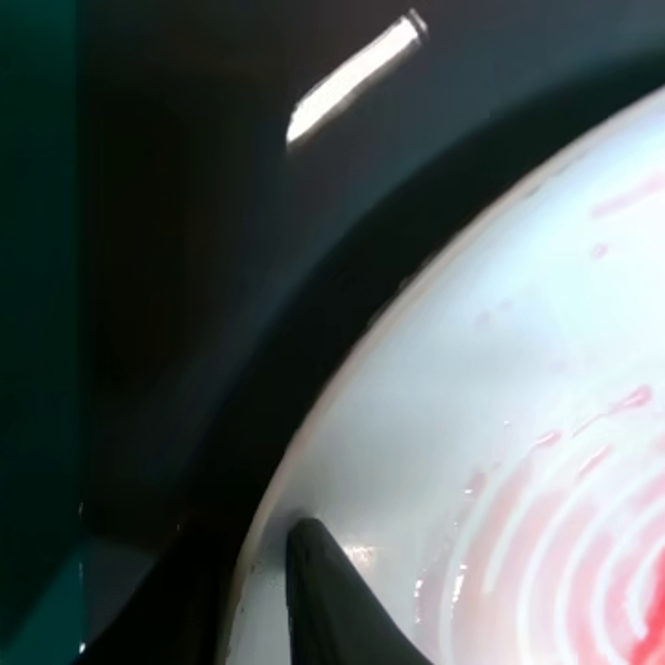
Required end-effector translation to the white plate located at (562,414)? 5.1 cm to the right, then 1.7 cm up, then 1.2 cm forward
